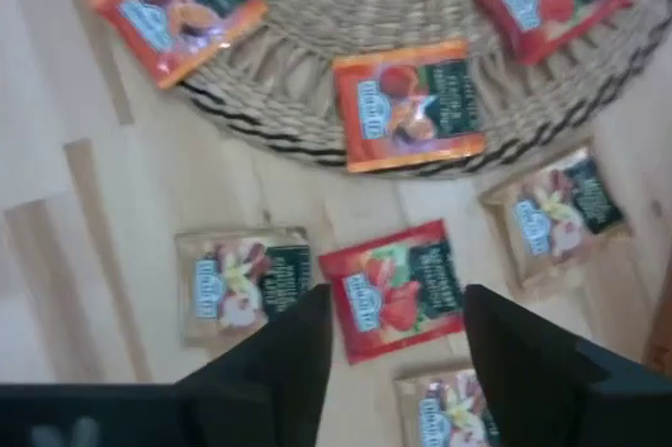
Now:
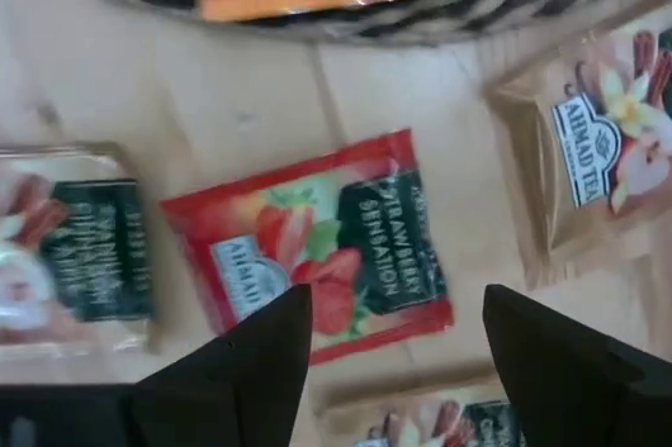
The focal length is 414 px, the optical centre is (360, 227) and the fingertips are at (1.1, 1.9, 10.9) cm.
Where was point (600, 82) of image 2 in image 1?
[535, 194]
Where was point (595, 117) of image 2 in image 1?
[534, 210]
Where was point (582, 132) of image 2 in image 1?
[529, 218]
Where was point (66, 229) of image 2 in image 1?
[272, 270]
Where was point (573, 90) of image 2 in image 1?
[522, 198]
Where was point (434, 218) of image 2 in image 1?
[459, 265]
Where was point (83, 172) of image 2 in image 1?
[282, 242]
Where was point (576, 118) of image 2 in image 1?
[524, 211]
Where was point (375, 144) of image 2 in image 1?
[426, 226]
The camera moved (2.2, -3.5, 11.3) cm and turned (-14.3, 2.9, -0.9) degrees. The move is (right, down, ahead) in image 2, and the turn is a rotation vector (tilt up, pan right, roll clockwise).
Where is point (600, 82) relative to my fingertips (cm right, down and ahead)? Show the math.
In image 1: (535, 194)
Lens distortion: small
Without the rotation = (535, 194) rotated by (14.3, -2.9, 0.9) degrees = (520, 90)
Disparity in x = 520 - 600 = -80 px
Pixels from centre = 520 - 360 = 160 px
Depth = (focal length × move right - pixels from centre × move ahead) / disparity = (414 × 2.2 - 160 × 11.3) / (-80) = (910.8 - 1808) / (-80) = -897.2 / (-80) = 11.2 cm
Right of the camera = (x - centre x) × depth / focal length = (600 - 360) × 11.2 / 414 = 6.5 cm
Down from the camera = (y - centre y) × depth / focal length = (82 - 227) × 11.2 / 414 = -3.9 cm
Offset = (right, down, depth) - fingertips = (6.5, -3.9, 11.2) - (1.1, 1.9, 10.9) = (5.4, -5.8, 0.3) cm
Would closing now pinch that exact spot? no
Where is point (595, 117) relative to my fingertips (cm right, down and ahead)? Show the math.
In image 1: (534, 210)
Lens distortion: small
Without the rotation = (534, 210) rotated by (14.3, -2.9, 0.9) degrees = (517, 107)
Disparity in x = 517 - 595 = -78 px
Pixels from centre = 517 - 360 = 157 px
Depth = (focal length × move right - pixels from centre × move ahead) / disparity = (414 × 2.2 - 157 × 11.3) / (-78) = (910.8 - 1774.1) / (-78) = -863.3 / (-78) = 11.1 cm
Right of the camera = (x - centre x) × depth / focal length = (595 - 360) × 11.1 / 414 = 6.3 cm
Down from the camera = (y - centre y) × depth / focal length = (117 - 227) × 11.1 / 414 = -2.9 cm
Offset = (right, down, depth) - fingertips = (6.3, -2.9, 11.1) - (1.1, 1.9, 10.9) = (5.2, -4.8, 0.2) cm
Would closing now pinch that exact spot? no
